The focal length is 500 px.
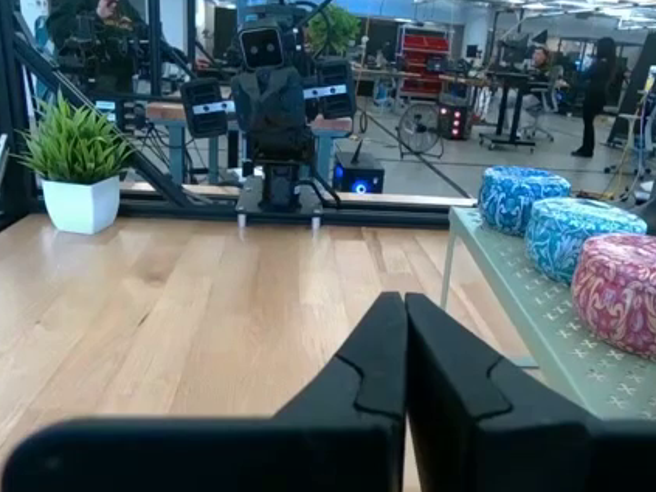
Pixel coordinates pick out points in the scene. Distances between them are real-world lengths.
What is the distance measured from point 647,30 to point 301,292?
16.792ft

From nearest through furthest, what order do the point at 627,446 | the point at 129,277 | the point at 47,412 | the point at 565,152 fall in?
the point at 627,446
the point at 47,412
the point at 129,277
the point at 565,152

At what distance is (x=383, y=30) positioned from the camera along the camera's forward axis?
451.1 cm

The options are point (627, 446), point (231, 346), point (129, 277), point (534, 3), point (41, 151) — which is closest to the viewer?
point (627, 446)

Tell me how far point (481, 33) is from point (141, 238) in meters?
4.683

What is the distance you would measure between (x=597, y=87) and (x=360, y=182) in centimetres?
311.1

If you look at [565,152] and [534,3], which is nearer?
[534,3]

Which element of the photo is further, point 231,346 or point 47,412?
point 231,346

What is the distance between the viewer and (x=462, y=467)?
0.207ft

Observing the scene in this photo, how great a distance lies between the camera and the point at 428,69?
15.213 feet

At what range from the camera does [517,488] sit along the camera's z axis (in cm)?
4.7

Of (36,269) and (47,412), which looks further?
(36,269)

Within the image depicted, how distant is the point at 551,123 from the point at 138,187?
5.150 metres

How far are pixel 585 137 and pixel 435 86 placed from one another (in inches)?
63.36

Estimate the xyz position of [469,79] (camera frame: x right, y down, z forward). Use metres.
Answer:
(1.343, -1.576, 4.651)

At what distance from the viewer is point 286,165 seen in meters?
0.736

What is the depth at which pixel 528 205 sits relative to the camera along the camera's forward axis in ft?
1.080

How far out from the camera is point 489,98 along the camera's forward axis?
16.306 feet

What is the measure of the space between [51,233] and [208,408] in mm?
417

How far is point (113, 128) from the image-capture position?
2.194ft

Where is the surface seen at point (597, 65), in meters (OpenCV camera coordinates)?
(2.503, -1.667, 4.444)

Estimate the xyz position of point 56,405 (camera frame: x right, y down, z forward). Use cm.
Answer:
(-18.7, 11.1, 36.3)

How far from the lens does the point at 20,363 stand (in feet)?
1.335
